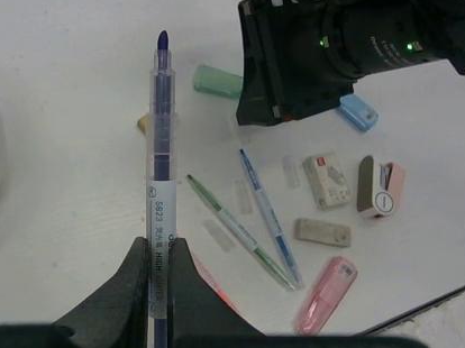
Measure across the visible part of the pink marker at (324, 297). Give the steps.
True size ≈ 2.6 cm
Endpoints: (313, 290), (337, 305)
Size in pixels = √((337 - 313)² + (305 - 290)²) = 28 px
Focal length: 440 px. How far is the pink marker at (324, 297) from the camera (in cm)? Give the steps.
Distance = focal length × true size / size in pixels = 440 × 2.6 / 28 = 40.9 cm
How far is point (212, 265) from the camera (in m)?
0.399
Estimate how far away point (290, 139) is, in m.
0.455
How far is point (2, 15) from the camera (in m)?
0.422
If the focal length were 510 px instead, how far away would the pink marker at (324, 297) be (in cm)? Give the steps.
Distance = focal length × true size / size in pixels = 510 × 2.6 / 28 = 47.4 cm
